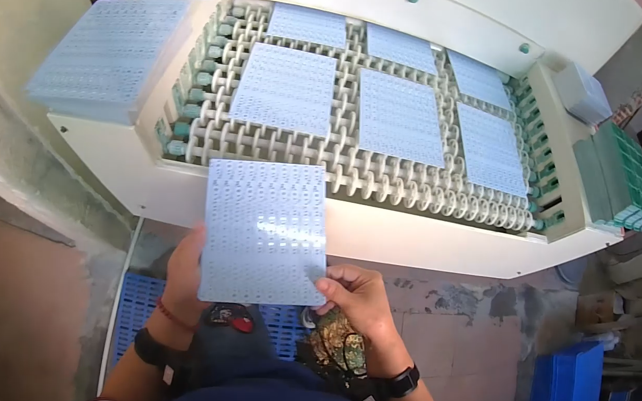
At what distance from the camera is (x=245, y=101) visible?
45.6 cm

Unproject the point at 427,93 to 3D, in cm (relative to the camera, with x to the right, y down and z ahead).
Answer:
(20.2, -19.7, 55.1)

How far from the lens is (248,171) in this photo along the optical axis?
1.290 ft

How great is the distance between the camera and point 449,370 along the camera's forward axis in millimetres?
1288

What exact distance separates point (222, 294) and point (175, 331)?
0.08m

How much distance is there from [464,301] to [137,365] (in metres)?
1.49

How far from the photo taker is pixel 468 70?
61.4 centimetres

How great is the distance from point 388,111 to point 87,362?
1.47m

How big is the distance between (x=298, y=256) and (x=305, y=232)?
31mm

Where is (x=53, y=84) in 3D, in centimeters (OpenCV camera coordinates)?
(-28.4, -12.6, 23.4)

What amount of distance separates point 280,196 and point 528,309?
1793 millimetres

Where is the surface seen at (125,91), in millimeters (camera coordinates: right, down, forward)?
(-185, -105, 251)

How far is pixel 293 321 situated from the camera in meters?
1.22

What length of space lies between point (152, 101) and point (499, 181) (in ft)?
1.85

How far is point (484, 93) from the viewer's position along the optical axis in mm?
597

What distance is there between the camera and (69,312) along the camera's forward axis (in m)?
0.97

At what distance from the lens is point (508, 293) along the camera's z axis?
147.6 centimetres

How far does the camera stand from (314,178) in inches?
16.16
